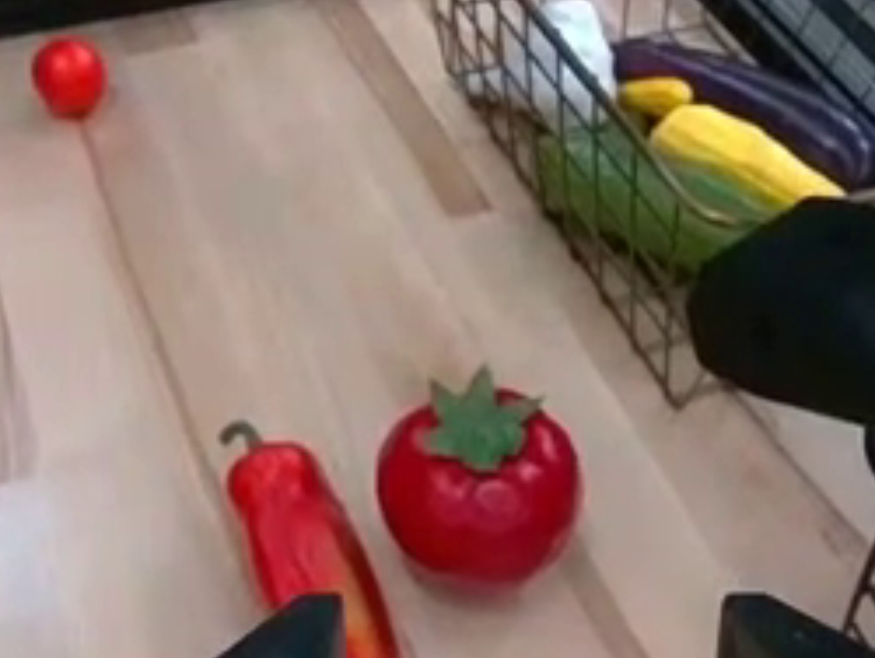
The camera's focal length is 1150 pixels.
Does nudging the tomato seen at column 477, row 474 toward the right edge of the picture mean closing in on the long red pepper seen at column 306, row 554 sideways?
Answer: no
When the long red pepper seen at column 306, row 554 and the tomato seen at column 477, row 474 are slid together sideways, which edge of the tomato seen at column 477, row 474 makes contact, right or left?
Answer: left
